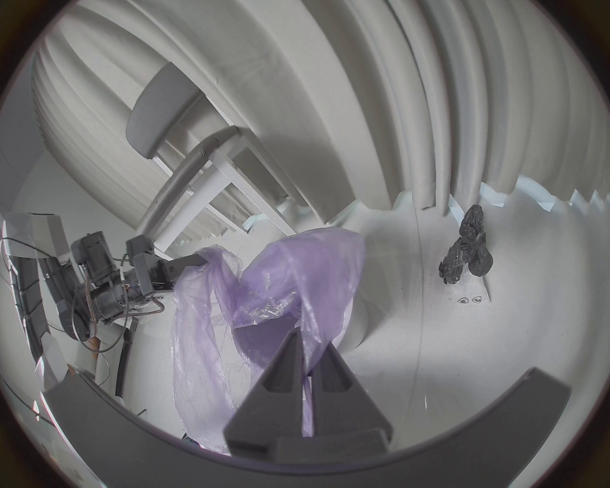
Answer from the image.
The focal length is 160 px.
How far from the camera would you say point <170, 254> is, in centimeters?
40.3 cm
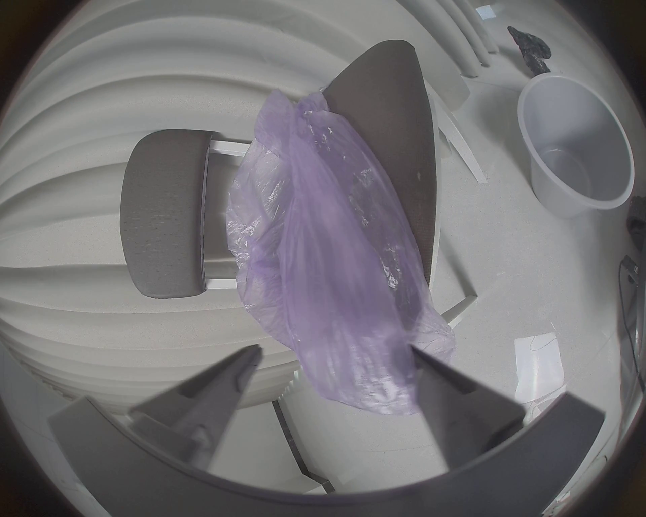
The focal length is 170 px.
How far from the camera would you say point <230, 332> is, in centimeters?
56.9 cm
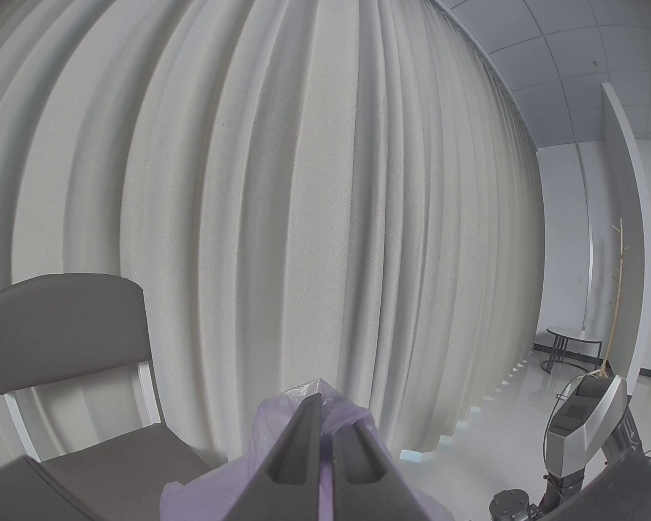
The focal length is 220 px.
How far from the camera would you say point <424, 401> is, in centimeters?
77.4 cm
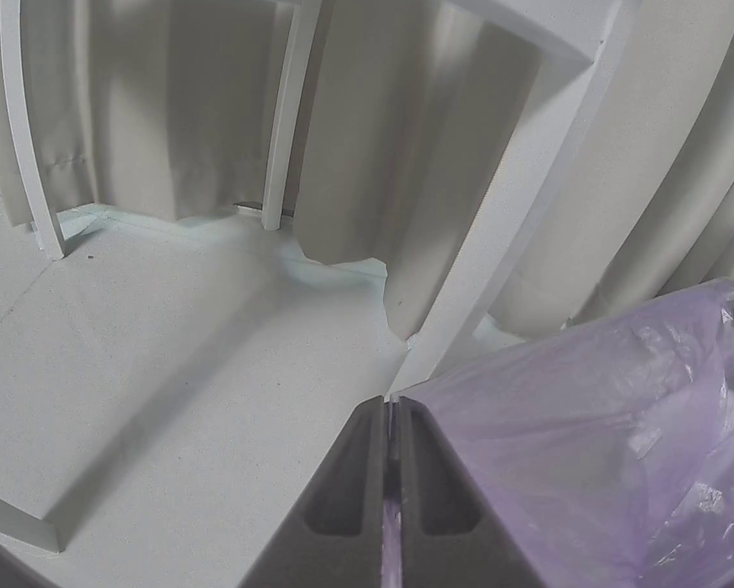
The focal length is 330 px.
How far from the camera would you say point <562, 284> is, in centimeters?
41.2 cm
